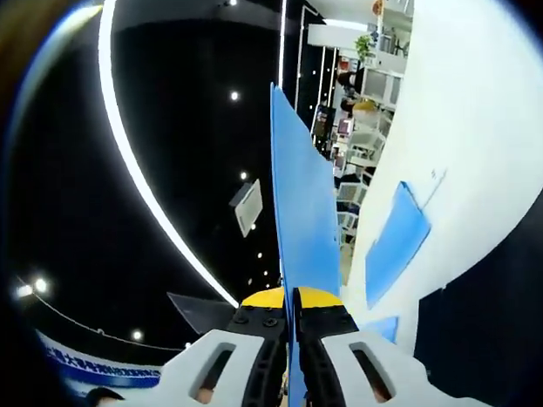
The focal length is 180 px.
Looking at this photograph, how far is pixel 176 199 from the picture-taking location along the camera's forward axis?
2.45 meters

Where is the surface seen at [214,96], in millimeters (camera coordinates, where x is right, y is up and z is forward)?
(-932, 1684, 2461)

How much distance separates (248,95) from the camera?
10.519ft

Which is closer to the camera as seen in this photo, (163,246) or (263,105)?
(163,246)

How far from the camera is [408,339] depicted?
0.17 meters

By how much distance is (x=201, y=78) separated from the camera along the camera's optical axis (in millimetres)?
2079

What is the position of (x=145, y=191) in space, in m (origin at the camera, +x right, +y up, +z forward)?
(-1.236, 0.121, 1.497)

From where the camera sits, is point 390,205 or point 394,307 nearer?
point 394,307

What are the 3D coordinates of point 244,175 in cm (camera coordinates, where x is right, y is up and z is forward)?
(-58.9, 60.4, 394.4)

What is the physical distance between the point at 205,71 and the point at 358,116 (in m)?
2.40

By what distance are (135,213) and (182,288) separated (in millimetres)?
1728

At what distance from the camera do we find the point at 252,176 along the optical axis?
13.966ft

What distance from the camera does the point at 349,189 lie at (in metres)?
2.93

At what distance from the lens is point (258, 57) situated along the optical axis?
294.5 cm

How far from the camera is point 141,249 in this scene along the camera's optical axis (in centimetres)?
204.0

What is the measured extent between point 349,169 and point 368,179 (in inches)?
23.27

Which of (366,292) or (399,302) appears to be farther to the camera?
(366,292)

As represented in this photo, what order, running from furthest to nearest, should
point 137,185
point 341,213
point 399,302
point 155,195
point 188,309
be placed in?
point 341,213, point 155,195, point 137,185, point 188,309, point 399,302

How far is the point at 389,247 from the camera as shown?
41.5cm

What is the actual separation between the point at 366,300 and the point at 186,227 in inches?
111.92

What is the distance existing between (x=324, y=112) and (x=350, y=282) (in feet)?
10.36

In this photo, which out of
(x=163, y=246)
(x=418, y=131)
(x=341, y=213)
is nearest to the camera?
(x=418, y=131)

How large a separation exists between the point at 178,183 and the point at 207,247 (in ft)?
4.82
